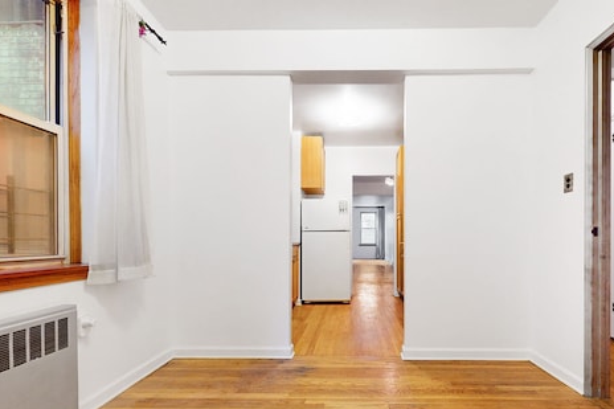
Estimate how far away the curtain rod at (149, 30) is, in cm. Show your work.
Edges: (139, 20), (166, 45)
Actual span ~ 22.5 cm
Apparent span = sqrt((166 - 139)**2 + (45 - 20)**2) = 37 px
Focal length ~ 360 px
Distance = focal length * actual span / apparent span = 360 * 22.5 / 37 = 218.9 cm
